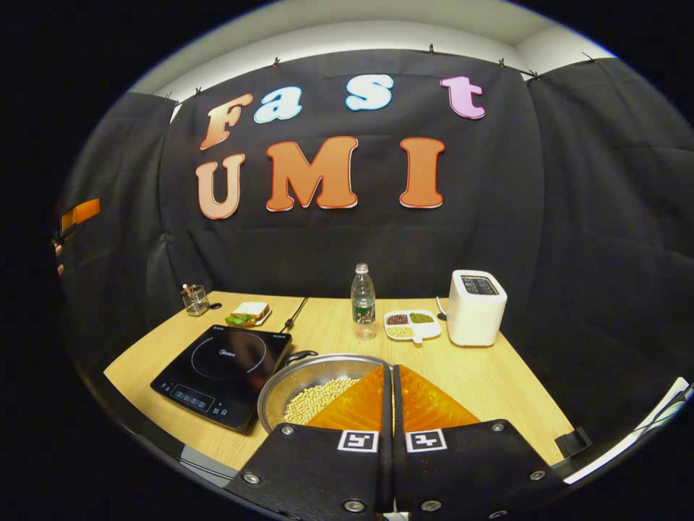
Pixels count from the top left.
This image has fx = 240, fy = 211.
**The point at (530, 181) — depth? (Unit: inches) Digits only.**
25.3

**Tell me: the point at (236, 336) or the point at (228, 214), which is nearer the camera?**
point at (236, 336)

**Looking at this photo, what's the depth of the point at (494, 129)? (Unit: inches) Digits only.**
24.8

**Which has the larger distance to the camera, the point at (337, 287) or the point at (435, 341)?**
point at (337, 287)

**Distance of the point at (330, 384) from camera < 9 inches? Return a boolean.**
false

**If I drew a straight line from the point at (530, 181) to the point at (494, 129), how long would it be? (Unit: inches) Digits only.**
10.8

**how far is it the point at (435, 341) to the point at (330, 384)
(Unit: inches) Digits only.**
11.5

